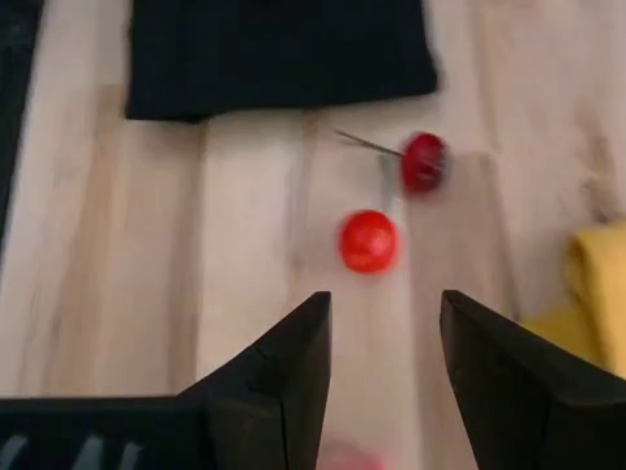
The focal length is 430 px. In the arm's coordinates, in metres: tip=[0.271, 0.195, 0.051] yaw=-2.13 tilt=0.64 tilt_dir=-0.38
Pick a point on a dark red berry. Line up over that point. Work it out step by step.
Dark red berry: pixel (423, 159)
Going straight down, the gripper lands at: (399, 325)
Error right in the image ~ 0.012 m
Error up in the image ~ 0.062 m
Image right, in the arm's axes = (cos(yaw), sin(yaw)) = (cos(-2.13), sin(-2.13)) = (-0.531, -0.848)
Image up, in the arm's axes = (-sin(yaw), cos(yaw)) = (0.848, -0.531)
Move = error right * image right + error up * image up = 0.012 * (-0.531, -0.848) + 0.062 * (0.848, -0.531) = (0.046, -0.043) m
New position = tip + move = (0.271, 0.195) + (0.046, -0.043) = (0.317, 0.152) m
Distance to move = sqrt(0.046**2 + (-0.043)**2) = 0.063 m
Lined up already (within 0.02 m)? 0.063 >= 0.02, so no
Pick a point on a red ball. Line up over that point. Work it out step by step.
Red ball: pixel (369, 242)
Going straight down, the gripper lands at: (399, 325)
Error right in the image ~ -0.010 m
Error up in the image ~ 0.031 m
Image right, in the arm's axes = (cos(yaw), sin(yaw)) = (cos(-2.13), sin(-2.13)) = (-0.531, -0.848)
Image up, in the arm's axes = (-sin(yaw), cos(yaw)) = (0.848, -0.531)
Move = error right * image right + error up * image up = -0.010 * (-0.531, -0.848) + 0.031 * (0.848, -0.531) = (0.032, -0.008) m
New position = tip + move = (0.271, 0.195) + (0.032, -0.008) = (0.303, 0.187) m
Distance to move = sqrt(0.032**2 + (-0.008)**2) = 0.033 m
Lined up already (within 0.02 m)? 0.033 >= 0.02, so no
